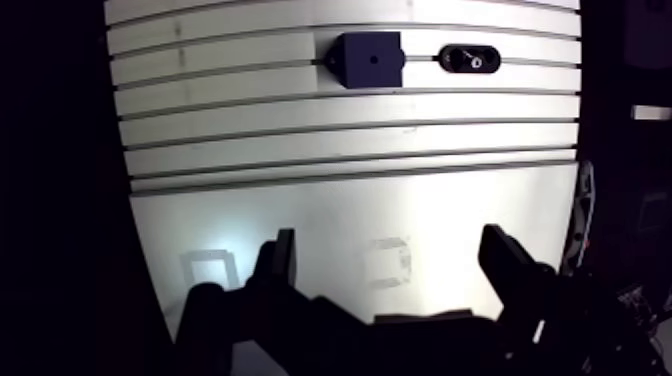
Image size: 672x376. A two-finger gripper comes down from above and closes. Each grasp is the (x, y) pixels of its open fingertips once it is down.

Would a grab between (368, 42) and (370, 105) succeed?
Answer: No

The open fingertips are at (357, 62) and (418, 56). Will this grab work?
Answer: No

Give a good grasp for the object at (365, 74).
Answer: [[367, 27], [370, 90]]

